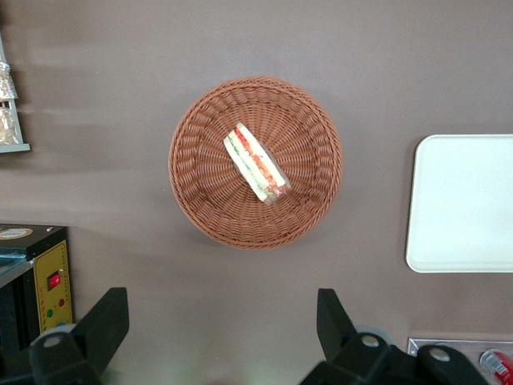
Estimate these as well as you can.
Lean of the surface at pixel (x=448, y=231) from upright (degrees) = 89
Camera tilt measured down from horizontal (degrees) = 79
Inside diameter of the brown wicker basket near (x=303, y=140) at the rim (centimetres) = 27.5
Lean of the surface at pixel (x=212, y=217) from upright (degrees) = 38
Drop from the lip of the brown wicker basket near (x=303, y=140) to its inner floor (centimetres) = 4.4
